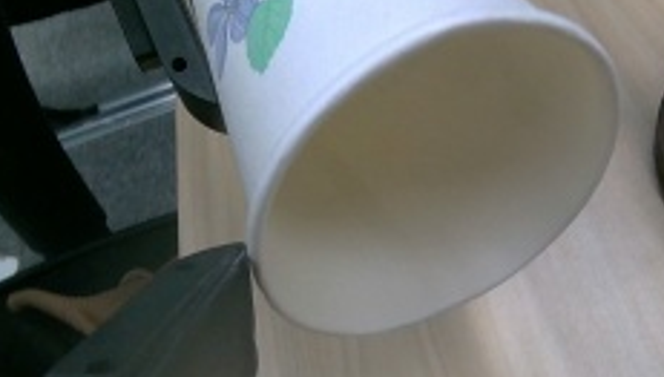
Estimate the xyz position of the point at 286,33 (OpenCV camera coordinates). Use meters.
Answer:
(-0.006, -0.022, 0.093)

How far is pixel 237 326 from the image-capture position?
85 mm

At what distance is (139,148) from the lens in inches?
52.13

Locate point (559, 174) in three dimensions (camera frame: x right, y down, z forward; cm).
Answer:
(4.5, -0.3, 12.0)

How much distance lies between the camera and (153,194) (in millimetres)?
1231

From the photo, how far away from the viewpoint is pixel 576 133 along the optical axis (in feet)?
0.366

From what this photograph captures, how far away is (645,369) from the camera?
17.2 centimetres

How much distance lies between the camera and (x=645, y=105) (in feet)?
0.755

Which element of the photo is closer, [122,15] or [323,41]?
[323,41]

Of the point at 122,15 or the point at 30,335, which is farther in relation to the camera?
the point at 30,335

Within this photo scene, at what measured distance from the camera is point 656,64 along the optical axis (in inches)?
9.47

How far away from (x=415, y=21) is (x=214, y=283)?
0.041 meters

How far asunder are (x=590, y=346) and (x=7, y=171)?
41.0 centimetres

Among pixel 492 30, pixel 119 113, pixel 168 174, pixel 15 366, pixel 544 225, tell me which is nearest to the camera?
pixel 492 30

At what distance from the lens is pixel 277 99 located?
8.8cm

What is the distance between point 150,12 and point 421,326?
0.124 metres

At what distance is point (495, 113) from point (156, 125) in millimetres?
1278
